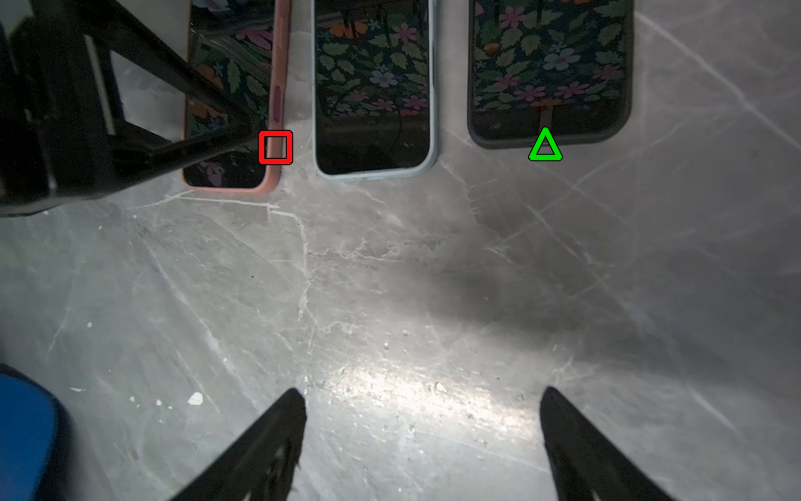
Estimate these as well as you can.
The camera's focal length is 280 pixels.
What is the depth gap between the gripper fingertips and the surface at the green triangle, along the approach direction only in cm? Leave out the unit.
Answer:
8.2
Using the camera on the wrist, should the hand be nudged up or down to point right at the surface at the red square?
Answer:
up
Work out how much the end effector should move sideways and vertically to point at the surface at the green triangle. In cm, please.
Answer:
6.5 right, 6.6 up
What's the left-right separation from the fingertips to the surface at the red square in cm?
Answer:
8.9 left
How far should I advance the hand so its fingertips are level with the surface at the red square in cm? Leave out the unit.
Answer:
12.6
